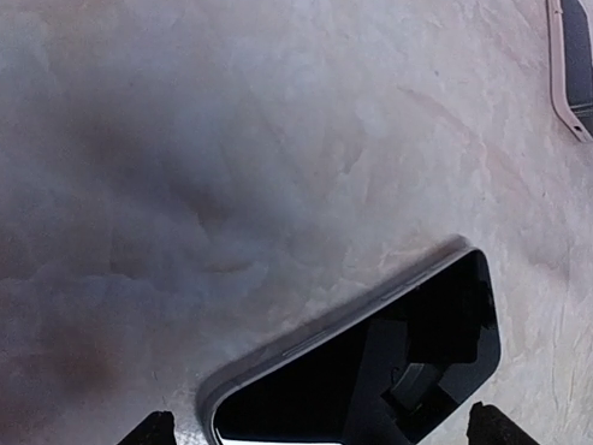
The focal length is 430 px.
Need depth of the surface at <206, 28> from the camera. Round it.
13 cm

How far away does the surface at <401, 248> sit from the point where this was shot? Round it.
17 cm

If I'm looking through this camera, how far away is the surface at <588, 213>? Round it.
30 cm

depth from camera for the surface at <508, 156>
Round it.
22 cm

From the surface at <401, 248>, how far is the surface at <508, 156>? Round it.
11 cm

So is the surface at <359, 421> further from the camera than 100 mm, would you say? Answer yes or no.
Yes

